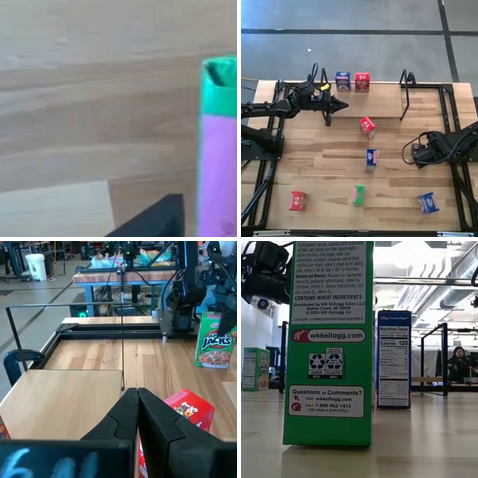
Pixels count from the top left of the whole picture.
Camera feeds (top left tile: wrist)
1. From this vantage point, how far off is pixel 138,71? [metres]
0.195m
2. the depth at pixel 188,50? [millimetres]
187mm
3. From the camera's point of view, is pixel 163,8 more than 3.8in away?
Yep
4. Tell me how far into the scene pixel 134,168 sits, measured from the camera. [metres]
0.201m
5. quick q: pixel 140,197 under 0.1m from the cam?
Nope
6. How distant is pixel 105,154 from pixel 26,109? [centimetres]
4.0cm
